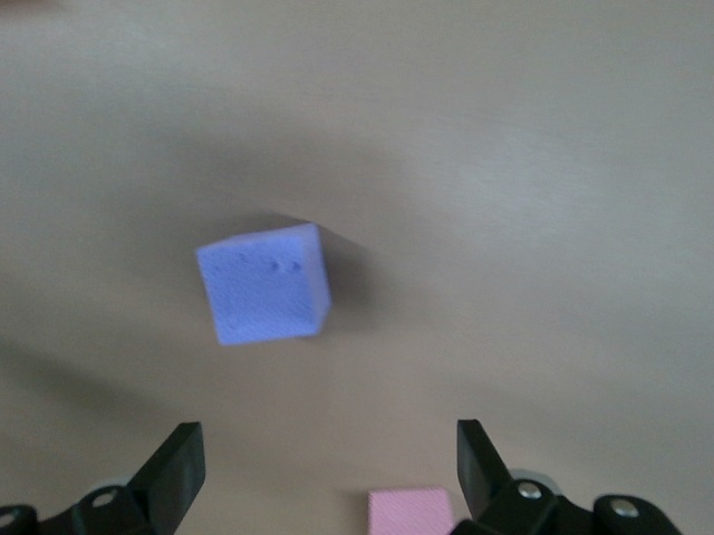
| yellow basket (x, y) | Not in frame |
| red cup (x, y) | No red cup in this image |
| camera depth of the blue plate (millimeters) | No blue plate in this image |
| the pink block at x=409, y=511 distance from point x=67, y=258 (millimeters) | 313 |
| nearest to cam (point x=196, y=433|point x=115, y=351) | point x=196, y=433 |
